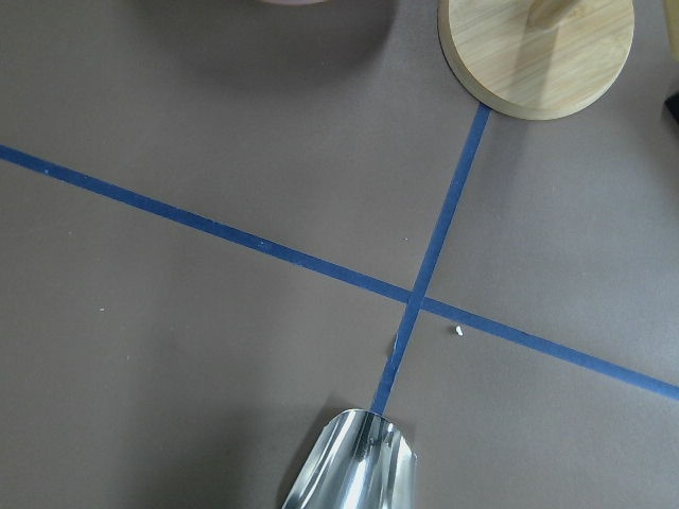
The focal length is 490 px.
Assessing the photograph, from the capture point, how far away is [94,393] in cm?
35.4

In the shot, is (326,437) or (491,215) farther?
(491,215)

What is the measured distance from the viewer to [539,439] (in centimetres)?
37.1

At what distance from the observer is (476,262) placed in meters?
0.37

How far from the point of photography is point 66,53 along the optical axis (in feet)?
1.18

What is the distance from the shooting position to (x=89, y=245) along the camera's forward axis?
0.36 meters

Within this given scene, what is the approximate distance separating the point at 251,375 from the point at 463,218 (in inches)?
7.74

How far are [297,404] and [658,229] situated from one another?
0.31 m

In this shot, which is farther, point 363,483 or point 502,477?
point 502,477

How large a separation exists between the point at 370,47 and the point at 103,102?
203 mm

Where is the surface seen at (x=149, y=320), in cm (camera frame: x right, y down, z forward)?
(-14.0, 5.0, 35.8)

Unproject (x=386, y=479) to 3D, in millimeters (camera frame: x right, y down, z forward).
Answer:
(33, 161, 349)

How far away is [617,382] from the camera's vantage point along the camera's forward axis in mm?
375

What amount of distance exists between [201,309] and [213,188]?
9.0 centimetres

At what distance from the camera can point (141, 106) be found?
362mm

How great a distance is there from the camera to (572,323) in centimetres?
37.5

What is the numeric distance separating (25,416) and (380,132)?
33.1 centimetres

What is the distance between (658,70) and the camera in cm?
38.4

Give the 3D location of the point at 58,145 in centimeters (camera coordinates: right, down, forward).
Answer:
(-20.6, -7.8, 35.8)

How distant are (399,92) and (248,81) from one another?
0.11m

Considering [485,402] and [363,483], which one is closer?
[363,483]
